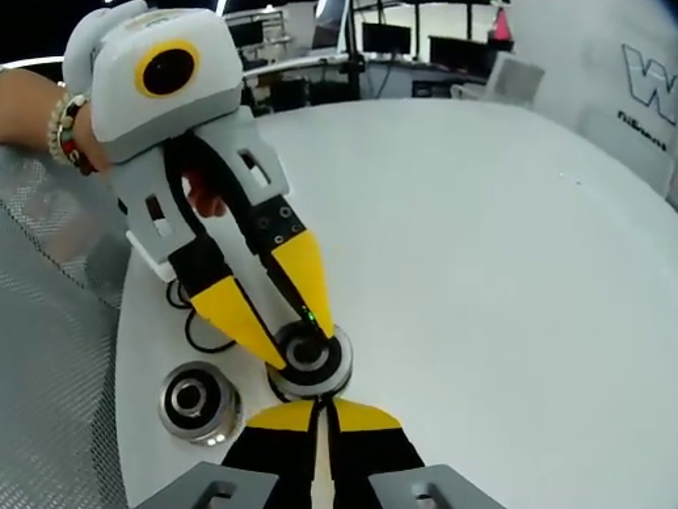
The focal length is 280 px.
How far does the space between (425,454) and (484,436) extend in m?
0.032

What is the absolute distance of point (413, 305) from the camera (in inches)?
6.51

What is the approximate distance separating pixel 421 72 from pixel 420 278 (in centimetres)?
208.2

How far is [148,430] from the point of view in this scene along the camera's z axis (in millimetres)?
102

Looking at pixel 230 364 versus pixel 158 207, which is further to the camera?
pixel 230 364

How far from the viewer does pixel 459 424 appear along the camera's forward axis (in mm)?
109

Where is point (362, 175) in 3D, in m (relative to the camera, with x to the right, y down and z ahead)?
(0.026, -0.086, 0.293)

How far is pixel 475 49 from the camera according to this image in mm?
1977

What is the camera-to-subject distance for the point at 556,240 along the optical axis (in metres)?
0.209

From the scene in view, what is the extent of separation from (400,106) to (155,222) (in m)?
0.601

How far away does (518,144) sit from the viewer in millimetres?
410

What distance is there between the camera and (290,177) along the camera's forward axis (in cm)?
29.4

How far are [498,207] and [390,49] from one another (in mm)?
2652

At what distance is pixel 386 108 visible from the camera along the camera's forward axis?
547 millimetres

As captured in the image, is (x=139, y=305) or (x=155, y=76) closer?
(x=155, y=76)

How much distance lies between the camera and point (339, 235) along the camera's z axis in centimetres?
21.7

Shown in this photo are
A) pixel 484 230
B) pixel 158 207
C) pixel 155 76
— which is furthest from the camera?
pixel 484 230

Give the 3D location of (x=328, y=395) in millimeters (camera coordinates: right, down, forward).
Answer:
(-4, 64, 115)

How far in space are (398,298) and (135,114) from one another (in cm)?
17.0

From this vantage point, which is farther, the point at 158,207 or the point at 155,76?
the point at 158,207

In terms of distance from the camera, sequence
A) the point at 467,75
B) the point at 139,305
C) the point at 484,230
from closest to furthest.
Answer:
the point at 139,305, the point at 484,230, the point at 467,75

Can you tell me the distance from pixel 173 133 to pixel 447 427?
0.630 feet

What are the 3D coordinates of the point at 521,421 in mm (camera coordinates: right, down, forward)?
(98, 86, 103)
